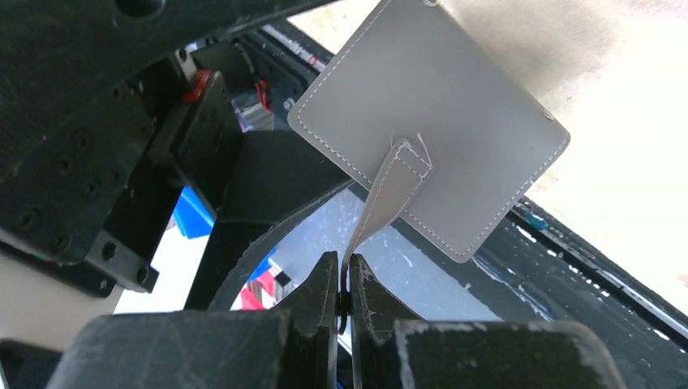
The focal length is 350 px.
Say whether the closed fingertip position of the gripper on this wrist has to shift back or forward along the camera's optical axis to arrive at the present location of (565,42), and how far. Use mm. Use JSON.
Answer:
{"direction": "forward", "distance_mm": 50}

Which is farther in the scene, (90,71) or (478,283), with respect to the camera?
(478,283)

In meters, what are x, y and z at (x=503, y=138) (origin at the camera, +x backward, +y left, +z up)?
(-0.151, -0.066, 0.026)

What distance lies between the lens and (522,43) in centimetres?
21.4

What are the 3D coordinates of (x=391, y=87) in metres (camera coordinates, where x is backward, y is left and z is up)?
(-0.144, -0.017, 0.046)

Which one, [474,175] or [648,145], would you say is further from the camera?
[648,145]

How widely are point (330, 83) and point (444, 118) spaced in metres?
0.05

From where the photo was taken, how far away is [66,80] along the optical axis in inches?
2.40

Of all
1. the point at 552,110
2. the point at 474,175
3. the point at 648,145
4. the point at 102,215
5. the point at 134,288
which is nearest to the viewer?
the point at 102,215

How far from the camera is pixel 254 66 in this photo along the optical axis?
15.70 inches

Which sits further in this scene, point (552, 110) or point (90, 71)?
point (552, 110)

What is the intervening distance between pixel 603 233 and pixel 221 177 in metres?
0.26

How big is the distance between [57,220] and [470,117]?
5.61 inches

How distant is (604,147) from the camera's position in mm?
215

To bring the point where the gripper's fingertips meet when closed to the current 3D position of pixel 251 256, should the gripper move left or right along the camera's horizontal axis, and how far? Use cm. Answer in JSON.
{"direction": "left", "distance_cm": 4.1}

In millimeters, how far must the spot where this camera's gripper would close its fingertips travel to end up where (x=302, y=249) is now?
484

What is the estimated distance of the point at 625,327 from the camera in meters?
0.27

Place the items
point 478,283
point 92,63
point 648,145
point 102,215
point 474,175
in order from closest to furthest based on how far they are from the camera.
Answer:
point 92,63, point 102,215, point 474,175, point 648,145, point 478,283

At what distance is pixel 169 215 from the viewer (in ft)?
0.49

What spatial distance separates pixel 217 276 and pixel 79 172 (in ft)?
0.23

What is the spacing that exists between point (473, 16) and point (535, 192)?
134mm

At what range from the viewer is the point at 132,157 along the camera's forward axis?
4.31 inches

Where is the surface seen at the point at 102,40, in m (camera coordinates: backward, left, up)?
(-0.063, 0.045, 0.029)

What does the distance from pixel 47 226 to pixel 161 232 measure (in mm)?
68

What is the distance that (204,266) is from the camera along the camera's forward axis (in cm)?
14.6

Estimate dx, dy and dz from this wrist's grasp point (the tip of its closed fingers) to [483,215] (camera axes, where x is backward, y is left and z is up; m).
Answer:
(-0.005, -0.060, 0.019)

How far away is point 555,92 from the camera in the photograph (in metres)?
0.22
